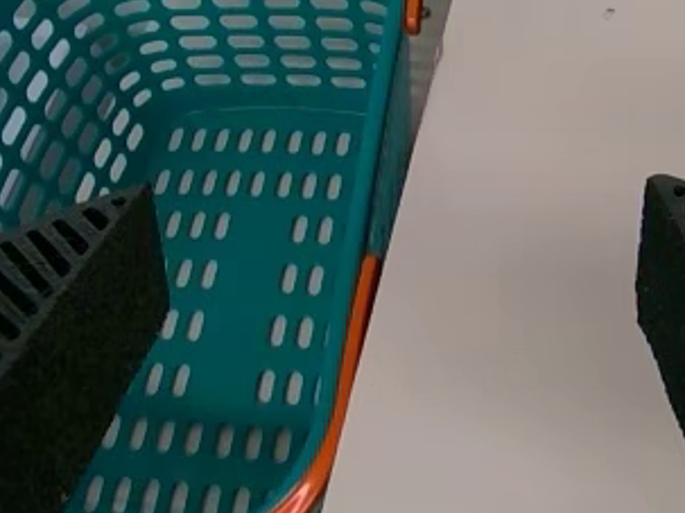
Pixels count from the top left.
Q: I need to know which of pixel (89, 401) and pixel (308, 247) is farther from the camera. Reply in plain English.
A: Looks like pixel (308, 247).
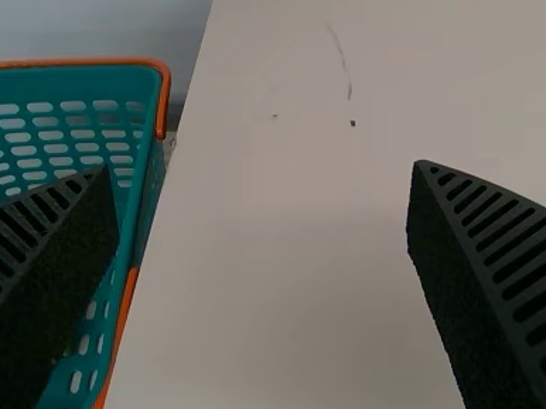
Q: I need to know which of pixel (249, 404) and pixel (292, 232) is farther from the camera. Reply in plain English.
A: Looks like pixel (292, 232).
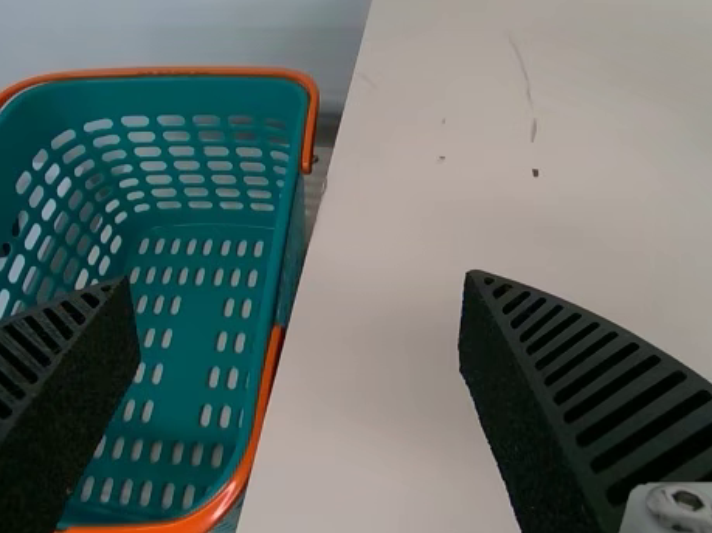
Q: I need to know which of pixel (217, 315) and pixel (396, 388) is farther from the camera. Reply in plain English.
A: Looks like pixel (217, 315).
